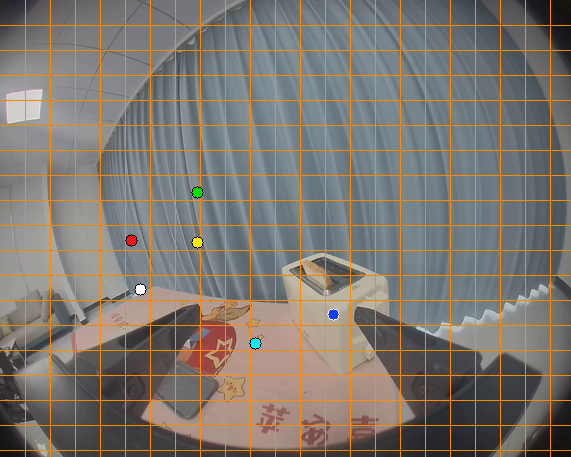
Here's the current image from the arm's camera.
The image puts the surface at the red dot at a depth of 180.4 centimeters.
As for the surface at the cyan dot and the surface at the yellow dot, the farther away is the surface at the yellow dot.
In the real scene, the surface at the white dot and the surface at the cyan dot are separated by 307.5 centimeters, point to point.
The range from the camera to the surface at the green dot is 110.7 centimeters.
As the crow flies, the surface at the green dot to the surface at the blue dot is 121.0 centimeters.
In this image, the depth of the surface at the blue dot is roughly 21.9 centimeters.
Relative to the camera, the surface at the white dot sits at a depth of 211.6 centimeters.
